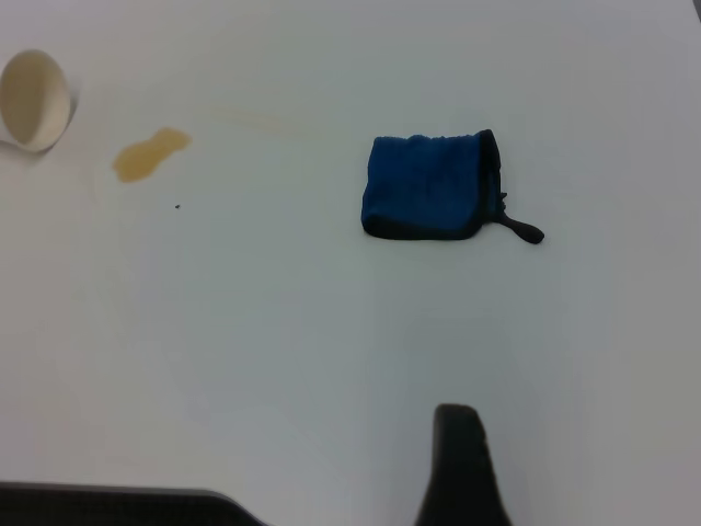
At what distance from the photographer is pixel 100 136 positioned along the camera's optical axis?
2.115ft

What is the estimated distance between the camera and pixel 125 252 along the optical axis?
0.571 m

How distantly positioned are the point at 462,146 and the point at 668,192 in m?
0.182

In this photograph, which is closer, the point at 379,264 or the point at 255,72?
the point at 379,264

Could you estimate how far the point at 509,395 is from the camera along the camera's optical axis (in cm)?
49.1

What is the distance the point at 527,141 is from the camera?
2.045 ft

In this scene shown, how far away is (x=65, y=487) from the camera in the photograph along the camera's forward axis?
1.537 feet

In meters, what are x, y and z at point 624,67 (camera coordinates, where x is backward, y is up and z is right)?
(-0.671, 0.201, 0.280)

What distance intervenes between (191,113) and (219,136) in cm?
4.4

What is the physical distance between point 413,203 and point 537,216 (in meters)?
0.107

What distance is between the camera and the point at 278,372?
507mm

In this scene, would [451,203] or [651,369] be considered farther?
[451,203]

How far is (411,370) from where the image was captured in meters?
0.504

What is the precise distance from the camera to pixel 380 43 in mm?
703

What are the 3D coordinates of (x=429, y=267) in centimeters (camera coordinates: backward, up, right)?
(-55.3, 0.1, 7.1)

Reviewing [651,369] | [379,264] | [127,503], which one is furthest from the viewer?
[379,264]

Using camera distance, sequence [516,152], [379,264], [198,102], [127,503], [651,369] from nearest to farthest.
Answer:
1. [127,503]
2. [651,369]
3. [379,264]
4. [516,152]
5. [198,102]

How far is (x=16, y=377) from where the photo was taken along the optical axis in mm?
513

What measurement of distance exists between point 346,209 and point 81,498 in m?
0.305

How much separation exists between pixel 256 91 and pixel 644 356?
0.430 m

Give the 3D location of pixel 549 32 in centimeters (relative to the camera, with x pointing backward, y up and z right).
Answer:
(-70.3, 24.7, 21.4)

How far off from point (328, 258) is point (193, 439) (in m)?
0.181
